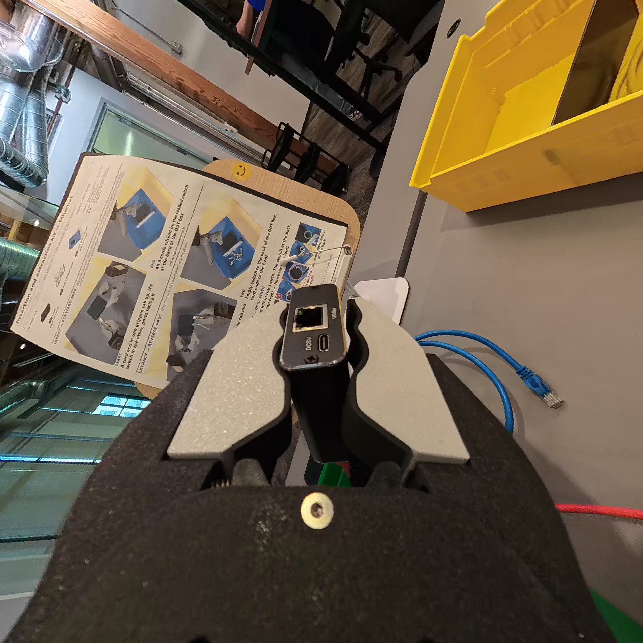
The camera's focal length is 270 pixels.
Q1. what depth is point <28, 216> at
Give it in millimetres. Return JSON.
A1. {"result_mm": 2617}

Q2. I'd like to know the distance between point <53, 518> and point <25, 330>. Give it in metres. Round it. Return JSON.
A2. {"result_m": 4.48}

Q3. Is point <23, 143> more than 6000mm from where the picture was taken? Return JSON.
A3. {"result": false}

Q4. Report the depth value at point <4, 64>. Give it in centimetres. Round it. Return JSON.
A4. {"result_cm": 201}

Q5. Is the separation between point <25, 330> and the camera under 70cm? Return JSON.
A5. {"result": true}

